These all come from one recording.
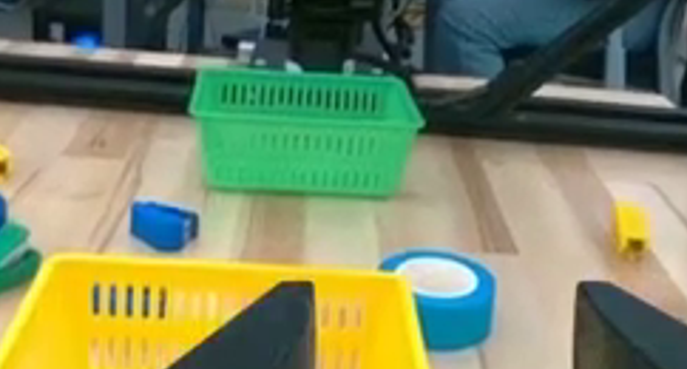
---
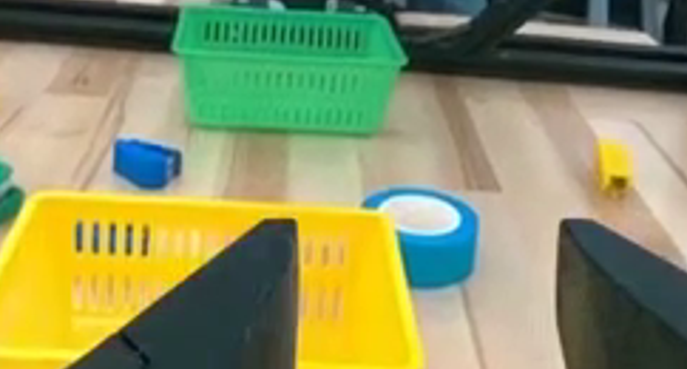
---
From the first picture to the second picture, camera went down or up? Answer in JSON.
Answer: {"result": "down"}
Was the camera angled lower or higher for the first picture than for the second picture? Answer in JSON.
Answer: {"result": "higher"}
